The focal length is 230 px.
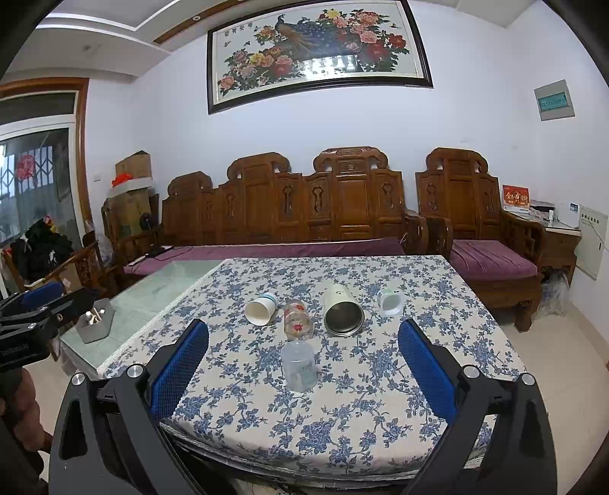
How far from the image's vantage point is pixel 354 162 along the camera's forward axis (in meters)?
1.522

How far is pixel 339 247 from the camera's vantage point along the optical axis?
1461 mm

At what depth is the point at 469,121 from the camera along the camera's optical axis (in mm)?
1201

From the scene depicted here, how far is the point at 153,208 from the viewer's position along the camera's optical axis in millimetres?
2054

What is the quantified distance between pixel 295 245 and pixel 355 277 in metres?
0.827

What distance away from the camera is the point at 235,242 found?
182.1 centimetres

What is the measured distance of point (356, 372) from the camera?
401 mm

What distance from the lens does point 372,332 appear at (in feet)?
1.665

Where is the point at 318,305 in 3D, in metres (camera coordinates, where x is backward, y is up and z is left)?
(-0.651, -0.138, -0.043)

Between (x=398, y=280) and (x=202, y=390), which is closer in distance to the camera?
(x=202, y=390)

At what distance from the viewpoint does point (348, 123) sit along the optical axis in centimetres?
146.1

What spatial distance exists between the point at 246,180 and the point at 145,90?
1.851 metres

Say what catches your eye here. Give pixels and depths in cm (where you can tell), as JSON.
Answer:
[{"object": "small white cup", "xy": [390, 302], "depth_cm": 55.4}, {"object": "flowered tablecloth", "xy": [362, 411], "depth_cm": 31.3}, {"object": "clear plastic cup", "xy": [300, 366]}, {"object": "printed glass", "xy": [298, 319]}, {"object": "paper cup", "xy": [261, 310], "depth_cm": 57.4}, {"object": "steel-lined mug", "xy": [343, 311], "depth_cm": 53.4}]

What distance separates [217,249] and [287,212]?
1.992ft

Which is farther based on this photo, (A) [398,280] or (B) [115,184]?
(B) [115,184]

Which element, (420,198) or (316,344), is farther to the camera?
(420,198)

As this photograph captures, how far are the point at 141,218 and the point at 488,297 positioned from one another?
2.612m

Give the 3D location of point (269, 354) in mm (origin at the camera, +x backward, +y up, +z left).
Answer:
(-473, -212, 73)
